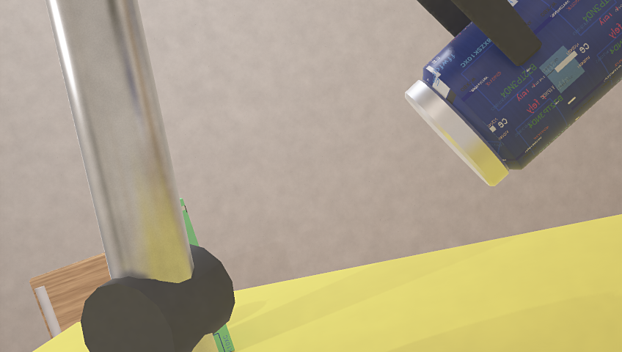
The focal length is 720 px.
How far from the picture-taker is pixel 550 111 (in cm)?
39.3

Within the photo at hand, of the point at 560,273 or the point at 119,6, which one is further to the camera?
the point at 560,273

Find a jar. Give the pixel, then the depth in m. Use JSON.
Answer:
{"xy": [524, 97], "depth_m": 0.388}

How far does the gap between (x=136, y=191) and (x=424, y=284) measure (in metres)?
0.396

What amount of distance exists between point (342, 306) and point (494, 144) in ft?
1.507

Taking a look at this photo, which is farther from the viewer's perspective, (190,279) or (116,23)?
(190,279)

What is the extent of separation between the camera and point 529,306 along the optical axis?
0.658 m

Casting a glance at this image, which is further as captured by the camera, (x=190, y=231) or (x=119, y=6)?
(x=190, y=231)

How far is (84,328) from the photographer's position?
0.551 m

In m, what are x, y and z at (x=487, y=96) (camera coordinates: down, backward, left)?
(-0.043, -0.390, -0.096)

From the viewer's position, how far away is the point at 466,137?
0.396 meters

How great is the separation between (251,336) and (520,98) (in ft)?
1.701

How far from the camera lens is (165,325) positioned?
519 mm

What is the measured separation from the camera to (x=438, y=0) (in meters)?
0.462

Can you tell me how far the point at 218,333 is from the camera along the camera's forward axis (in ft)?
2.569

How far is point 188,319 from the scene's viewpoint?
21.19 inches

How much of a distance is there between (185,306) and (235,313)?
0.395 m

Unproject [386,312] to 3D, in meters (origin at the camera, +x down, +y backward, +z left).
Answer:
(0.145, -0.760, -0.080)
